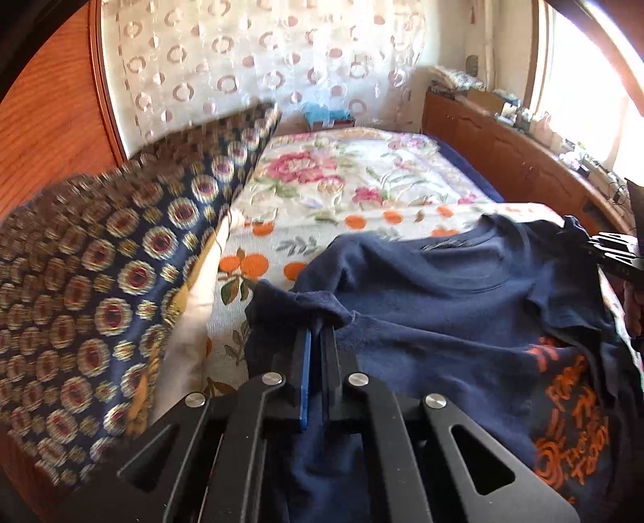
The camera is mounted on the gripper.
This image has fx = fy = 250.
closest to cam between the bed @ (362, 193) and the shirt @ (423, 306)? The shirt is in front.
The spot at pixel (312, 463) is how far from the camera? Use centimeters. The depth is 9.4 centimeters.
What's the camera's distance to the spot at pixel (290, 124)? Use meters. Close to 1.584 meters.
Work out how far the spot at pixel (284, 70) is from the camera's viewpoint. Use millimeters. The camera is 1280 millimeters from the spot at pixel (284, 70).
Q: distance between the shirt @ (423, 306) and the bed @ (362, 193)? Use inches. Roughly 23.4 inches in a straight line.
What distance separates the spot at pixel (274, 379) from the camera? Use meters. It's 0.075 meters away.
